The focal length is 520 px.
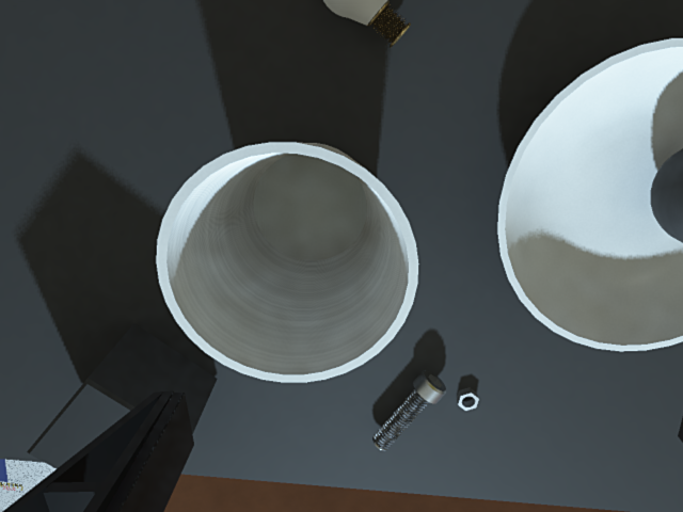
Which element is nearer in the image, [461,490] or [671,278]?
[671,278]

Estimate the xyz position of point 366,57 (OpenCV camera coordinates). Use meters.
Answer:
(0.010, -0.080, 0.208)

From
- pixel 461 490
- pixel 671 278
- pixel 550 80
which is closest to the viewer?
pixel 550 80

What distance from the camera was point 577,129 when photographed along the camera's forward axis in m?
0.21

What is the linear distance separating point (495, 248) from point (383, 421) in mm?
110

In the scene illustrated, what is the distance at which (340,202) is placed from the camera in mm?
226

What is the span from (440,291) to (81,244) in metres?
0.16

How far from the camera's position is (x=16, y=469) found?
1296mm

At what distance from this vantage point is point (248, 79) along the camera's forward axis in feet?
0.70

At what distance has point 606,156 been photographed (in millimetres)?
214

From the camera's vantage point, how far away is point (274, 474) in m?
0.29

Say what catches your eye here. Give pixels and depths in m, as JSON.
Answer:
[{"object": "block", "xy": [121, 393], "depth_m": 0.217}, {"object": "bulb", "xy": [371, 15], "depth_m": 0.187}, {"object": "bolt", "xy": [410, 409], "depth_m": 0.255}, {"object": "nut", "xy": [467, 403], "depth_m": 0.264}, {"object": "cup", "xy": [287, 261], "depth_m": 0.231}, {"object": "bowl", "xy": [605, 172], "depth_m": 0.217}]

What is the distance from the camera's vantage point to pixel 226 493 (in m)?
0.72

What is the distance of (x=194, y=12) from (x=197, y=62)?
1.8cm

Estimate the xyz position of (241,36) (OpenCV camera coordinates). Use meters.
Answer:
(-0.039, -0.086, 0.207)

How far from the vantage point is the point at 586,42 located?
7.97 inches

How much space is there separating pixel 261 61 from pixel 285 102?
0.02 metres

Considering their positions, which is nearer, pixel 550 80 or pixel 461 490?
pixel 550 80
